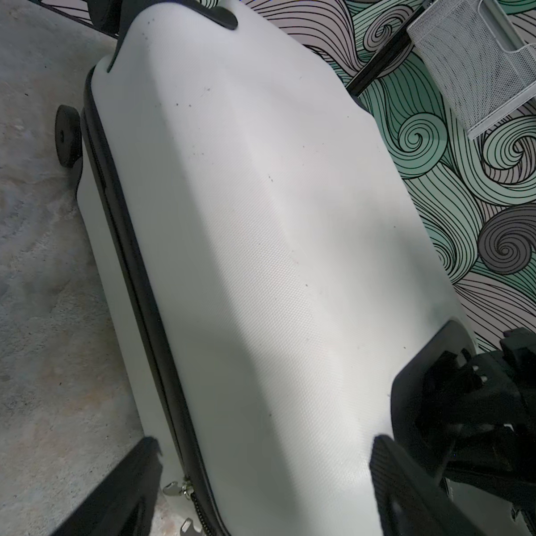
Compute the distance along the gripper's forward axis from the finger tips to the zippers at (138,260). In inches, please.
3.8 in
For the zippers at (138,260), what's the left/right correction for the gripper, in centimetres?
7.5 cm to the left
